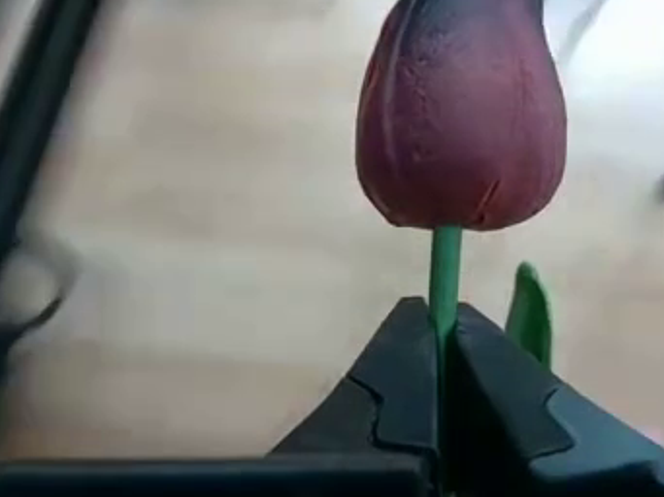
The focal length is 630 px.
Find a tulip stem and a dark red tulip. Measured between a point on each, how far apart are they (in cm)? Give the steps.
Tulip stem: pixel (447, 235), depth ≈ 10.0 cm
Dark red tulip: pixel (461, 129), depth ≈ 9.2 cm
Offset across the image ≈ 1.6 cm
Depth offset = 10.0 − 9.2 = 0.8 cm
Distance = √(offset across the image² + depth offset²) = √(1.6² + 0.8²) = 1.8 cm
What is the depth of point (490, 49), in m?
0.093
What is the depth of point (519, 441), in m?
0.062
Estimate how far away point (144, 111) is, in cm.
31.3
